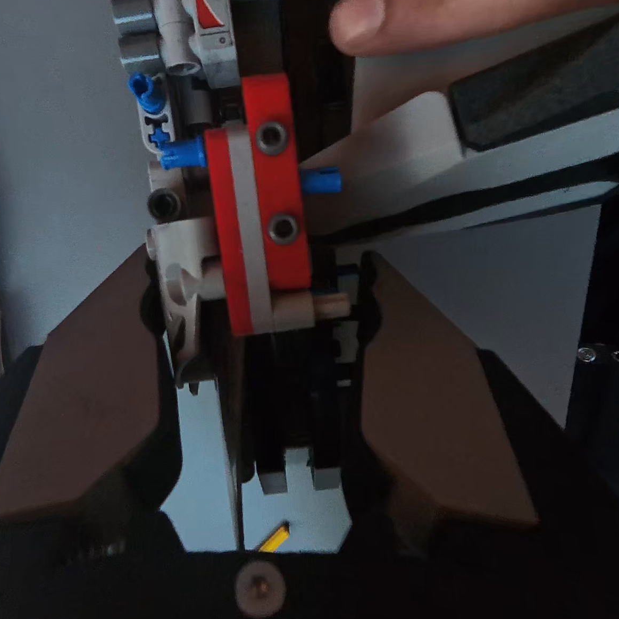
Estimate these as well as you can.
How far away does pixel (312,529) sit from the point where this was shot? Approximately 20.5 cm.
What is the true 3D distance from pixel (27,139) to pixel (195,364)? Approximately 11.7 cm.
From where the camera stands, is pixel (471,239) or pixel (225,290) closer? Pixel (225,290).
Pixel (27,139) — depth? Approximately 14.3 cm.
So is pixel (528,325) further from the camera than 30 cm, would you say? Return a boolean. False
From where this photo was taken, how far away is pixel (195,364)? Approximately 9.6 cm.
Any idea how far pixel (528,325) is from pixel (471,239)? Approximately 4.7 cm.
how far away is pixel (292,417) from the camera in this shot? Approximately 11.8 cm.
